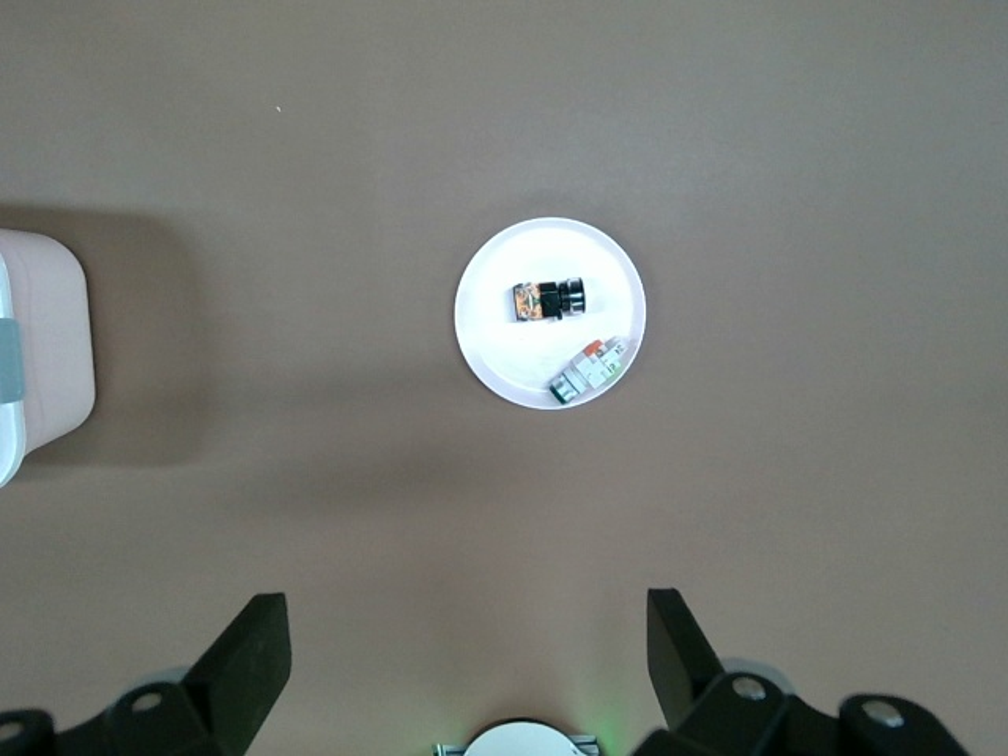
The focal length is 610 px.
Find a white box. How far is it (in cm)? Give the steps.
Location: (43, 290)
Edges: (47, 238), (47, 443)
Span in the image = 443 - 238 = 205 px
True span ≈ 18.5 cm
Depth = focal length * true span / span in the image = 610 * 18.5 / 205 = 55.0 cm
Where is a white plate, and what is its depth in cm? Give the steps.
Location: (515, 358)
Edges: (550, 218), (550, 408)
Span in the image = 408 - 218 = 190 px
True span ≈ 18.4 cm
Depth = focal length * true span / span in the image = 610 * 18.4 / 190 = 59.1 cm
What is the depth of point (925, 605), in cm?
66.6
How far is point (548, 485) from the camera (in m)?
0.638
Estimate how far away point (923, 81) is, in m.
0.563
